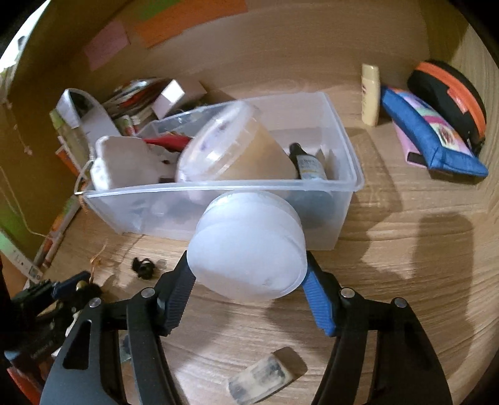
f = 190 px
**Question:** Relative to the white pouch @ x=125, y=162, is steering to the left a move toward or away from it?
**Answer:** Toward

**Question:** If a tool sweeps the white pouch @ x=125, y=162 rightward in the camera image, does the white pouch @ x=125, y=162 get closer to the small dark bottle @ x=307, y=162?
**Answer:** Yes

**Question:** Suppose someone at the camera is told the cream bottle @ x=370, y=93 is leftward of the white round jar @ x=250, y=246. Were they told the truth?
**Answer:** No

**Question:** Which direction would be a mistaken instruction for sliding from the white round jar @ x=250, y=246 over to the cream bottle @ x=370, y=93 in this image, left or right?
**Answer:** Left

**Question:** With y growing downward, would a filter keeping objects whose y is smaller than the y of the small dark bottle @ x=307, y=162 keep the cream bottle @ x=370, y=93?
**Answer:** Yes

